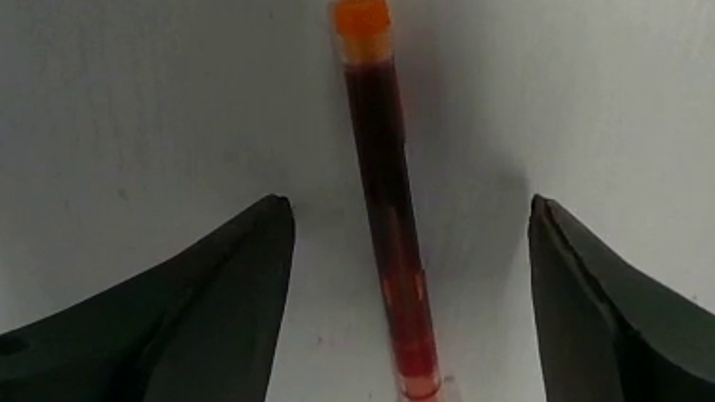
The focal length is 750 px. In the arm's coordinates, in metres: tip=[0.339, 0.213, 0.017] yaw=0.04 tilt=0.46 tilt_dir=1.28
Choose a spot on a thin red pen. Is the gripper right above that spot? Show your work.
Thin red pen: pixel (387, 196)
Spot straight below the gripper: (409, 211)
Offset right in the picture ≈ -0.004 m
Offset up in the picture ≈ 0.004 m
Picture right, in the arm's axes = (cos(yaw), sin(yaw)) = (cos(0.04), sin(0.04)) = (0.999, 0.040)
Picture up, in the arm's axes = (-sin(yaw), cos(yaw)) = (-0.040, 0.999)
Move = offset right × picture right + offset up × picture up = -0.004 × (0.999, 0.040) + 0.004 × (-0.040, 0.999) = (-0.004, 0.004) m
Goal = tip + move = (0.339, 0.213) + (-0.004, 0.004) = (0.335, 0.217) m
Length of the move = √((-0.004)² + 0.004²) = 0.006 m
Lined up (within 0.02 m)? 0.006 < 0.02, so yes
